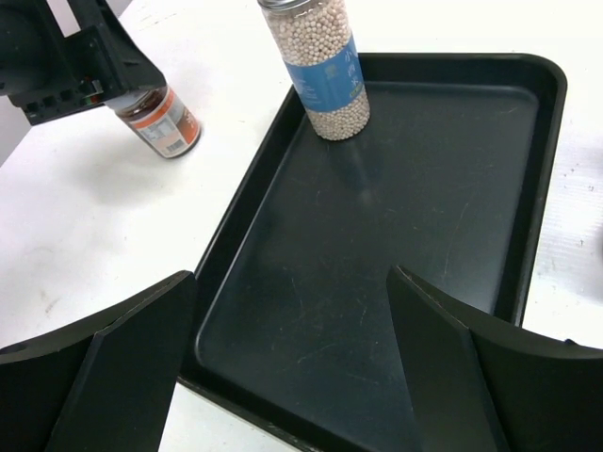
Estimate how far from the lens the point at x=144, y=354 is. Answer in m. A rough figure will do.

~0.10 metres

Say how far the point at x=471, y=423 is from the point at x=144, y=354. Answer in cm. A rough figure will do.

~8 centimetres

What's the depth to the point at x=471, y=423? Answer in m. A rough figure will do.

~0.08 metres

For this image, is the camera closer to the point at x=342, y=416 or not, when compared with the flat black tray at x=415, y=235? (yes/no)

Yes

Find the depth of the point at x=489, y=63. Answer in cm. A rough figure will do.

~32 centimetres

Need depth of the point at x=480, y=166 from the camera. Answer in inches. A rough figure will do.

~12 inches

